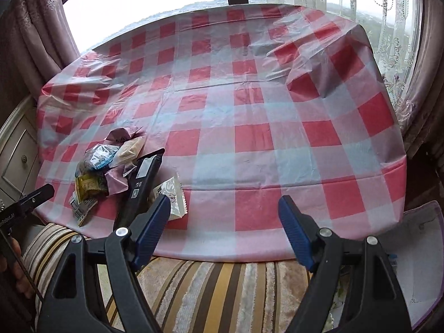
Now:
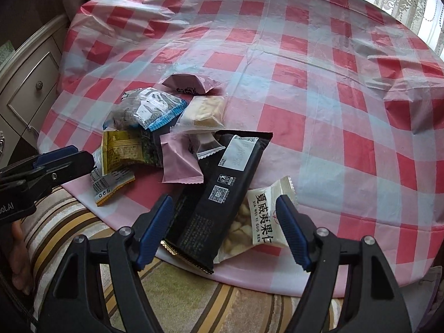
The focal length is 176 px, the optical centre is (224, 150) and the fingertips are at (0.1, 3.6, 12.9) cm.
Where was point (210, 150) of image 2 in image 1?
[129, 170]
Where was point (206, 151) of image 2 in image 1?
[128, 171]
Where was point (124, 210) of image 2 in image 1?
[96, 224]
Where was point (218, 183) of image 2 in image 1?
[135, 188]
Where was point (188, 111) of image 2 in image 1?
[118, 152]
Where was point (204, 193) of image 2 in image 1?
[129, 196]
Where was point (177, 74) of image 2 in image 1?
[113, 130]
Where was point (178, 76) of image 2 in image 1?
[114, 131]
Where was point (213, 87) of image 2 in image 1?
[135, 132]
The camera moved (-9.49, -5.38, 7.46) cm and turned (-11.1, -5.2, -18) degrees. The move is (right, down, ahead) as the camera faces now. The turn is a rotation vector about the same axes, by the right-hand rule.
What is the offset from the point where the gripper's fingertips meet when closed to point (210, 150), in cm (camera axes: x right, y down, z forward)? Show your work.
In image 1: (129, 170)
Lens distortion: too large to triangulate
Depth by eye ≈ 15.3 cm
Right of the camera = (x − centre x) × depth / focal length = (210 − 224) × 15.3 / 176 = -1.2 cm
Down from the camera = (y − centre y) × depth / focal length = (150 − 150) × 15.3 / 176 = 0.0 cm
Offset = (right, down, depth) − fingertips = (-1.2, 0.0, 15.3) − (0.1, 3.6, 12.9) = (-1.3, -3.6, 2.4) cm
Between the fingers? no
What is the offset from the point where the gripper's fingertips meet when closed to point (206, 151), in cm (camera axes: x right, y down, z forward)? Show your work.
In image 1: (128, 171)
Lens distortion: too large to triangulate
Depth by eye ≈ 15.3 cm
Right of the camera = (x − centre x) × depth / focal length = (206 − 224) × 15.3 / 176 = -1.6 cm
Down from the camera = (y − centre y) × depth / focal length = (151 − 150) × 15.3 / 176 = 0.1 cm
Offset = (right, down, depth) − fingertips = (-1.6, 0.1, 15.3) − (0.1, 3.6, 12.9) = (-1.7, -3.5, 2.4) cm
Between the fingers? no
